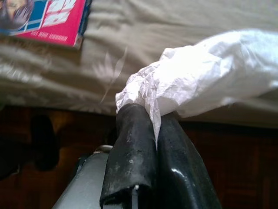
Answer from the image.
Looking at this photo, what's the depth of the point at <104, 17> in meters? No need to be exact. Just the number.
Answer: 0.24
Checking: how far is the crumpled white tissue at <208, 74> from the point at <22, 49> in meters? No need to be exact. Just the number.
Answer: 0.25
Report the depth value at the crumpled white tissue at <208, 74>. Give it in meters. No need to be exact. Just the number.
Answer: 0.08
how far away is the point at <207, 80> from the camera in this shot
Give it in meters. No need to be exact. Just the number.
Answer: 0.08
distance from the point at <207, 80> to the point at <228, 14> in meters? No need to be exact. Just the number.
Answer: 0.24
